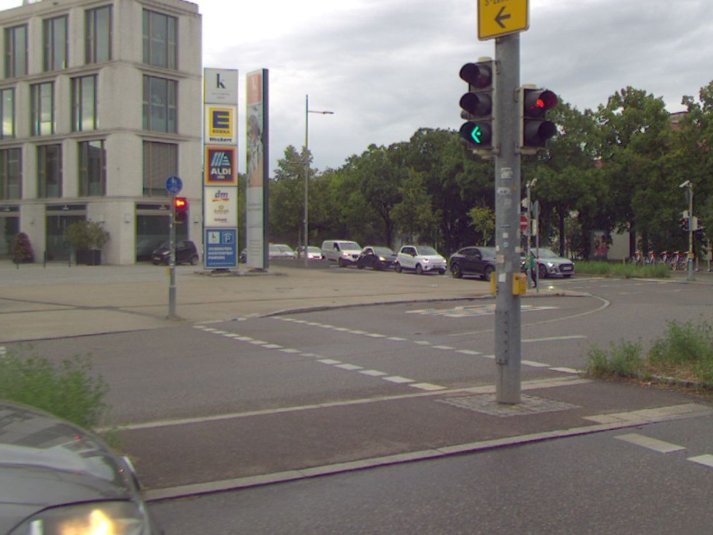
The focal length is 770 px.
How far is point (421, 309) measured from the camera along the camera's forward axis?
18.8 metres

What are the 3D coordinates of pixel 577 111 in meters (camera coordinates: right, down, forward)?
(17.01, -11.49, 57.62)

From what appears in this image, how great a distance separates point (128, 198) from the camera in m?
47.1

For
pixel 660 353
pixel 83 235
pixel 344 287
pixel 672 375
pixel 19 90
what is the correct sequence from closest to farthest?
pixel 672 375 < pixel 660 353 < pixel 344 287 < pixel 83 235 < pixel 19 90

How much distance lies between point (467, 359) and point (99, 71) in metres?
42.3

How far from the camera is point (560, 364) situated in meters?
9.93

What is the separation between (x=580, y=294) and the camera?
23.2 metres

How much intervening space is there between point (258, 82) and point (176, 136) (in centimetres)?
1458

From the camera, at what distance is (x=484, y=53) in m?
7.21

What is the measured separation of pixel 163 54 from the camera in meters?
49.2

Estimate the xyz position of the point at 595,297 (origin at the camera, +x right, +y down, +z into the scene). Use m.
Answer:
(6.94, 0.84, 22.00)

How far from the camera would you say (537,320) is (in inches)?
622

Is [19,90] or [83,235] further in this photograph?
[19,90]

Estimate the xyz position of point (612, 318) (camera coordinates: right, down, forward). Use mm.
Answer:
(5372, 1015, 15866)

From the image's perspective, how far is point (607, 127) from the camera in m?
68.8

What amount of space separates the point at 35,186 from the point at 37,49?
28.3 feet

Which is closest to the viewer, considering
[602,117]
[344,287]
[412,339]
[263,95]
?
[412,339]

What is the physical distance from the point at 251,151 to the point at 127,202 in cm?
1283

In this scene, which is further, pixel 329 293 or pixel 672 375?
pixel 329 293

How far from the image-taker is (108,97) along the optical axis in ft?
153

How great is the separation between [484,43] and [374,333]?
7.13 m

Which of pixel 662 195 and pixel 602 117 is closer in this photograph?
pixel 662 195

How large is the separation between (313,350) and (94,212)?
39136 mm
